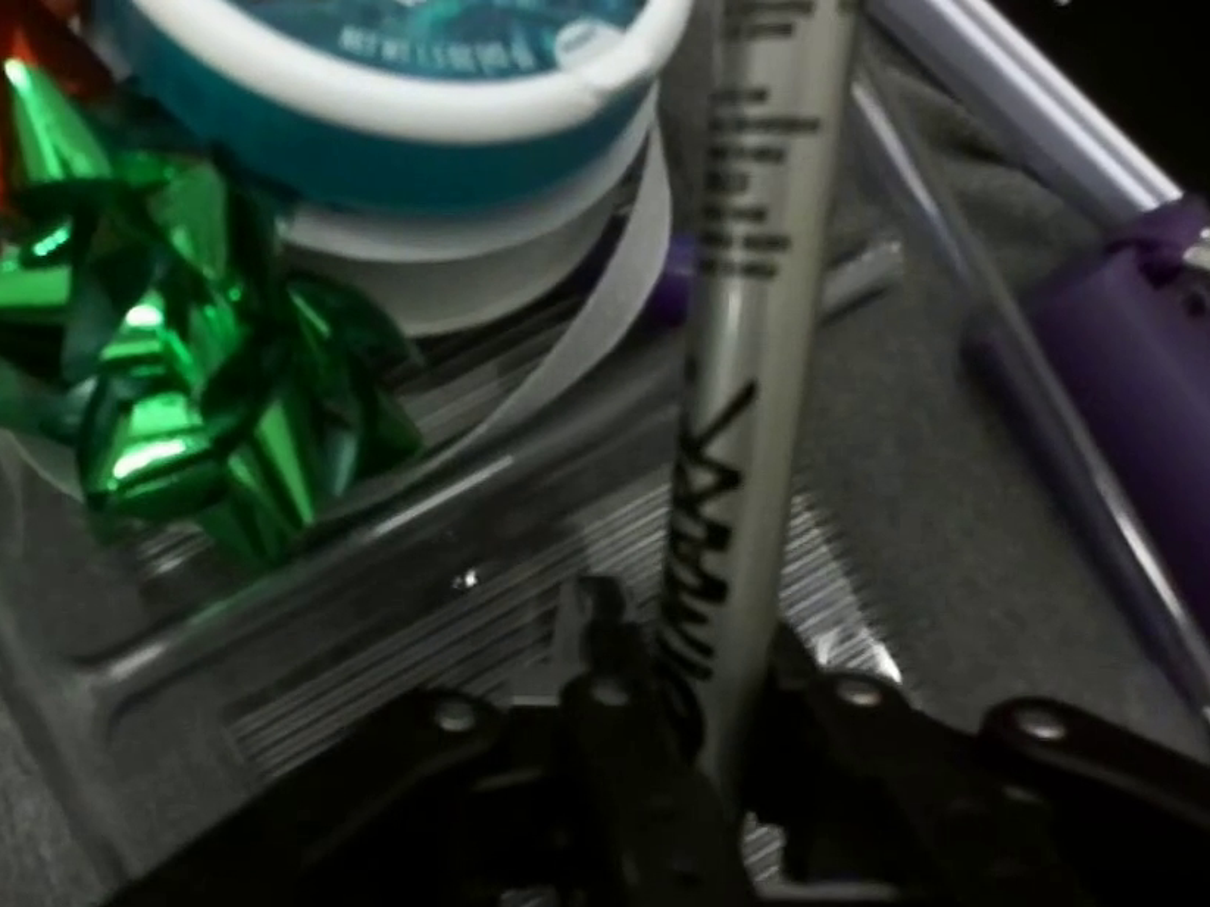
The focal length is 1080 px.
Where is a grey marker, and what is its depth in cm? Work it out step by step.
Pixel: (782, 83)
Opposite edges: (688, 387), (801, 402)
Apparent size = sqrt((801 - 688)^2 + (402 - 387)^2) = 114 px
True size: about 1.2 cm
Depth = focal length * true size / apparent size = 1080 * 1.2 / 114 = 11.4 cm
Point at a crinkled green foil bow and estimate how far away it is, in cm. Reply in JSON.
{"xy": [187, 362], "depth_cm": 12.7}
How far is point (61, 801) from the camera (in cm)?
17.1
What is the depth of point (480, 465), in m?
0.183
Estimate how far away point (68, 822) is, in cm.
17.1
